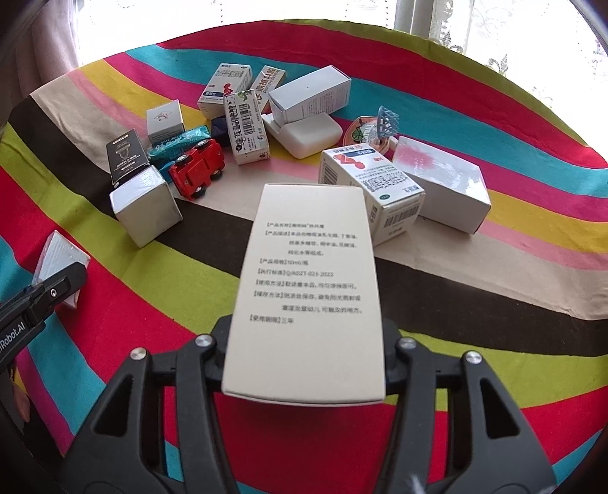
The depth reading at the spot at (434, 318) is 0.115 m.
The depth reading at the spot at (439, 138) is 0.213 m.
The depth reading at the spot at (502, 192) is 0.181 m.
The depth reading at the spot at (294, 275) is 0.082 m.
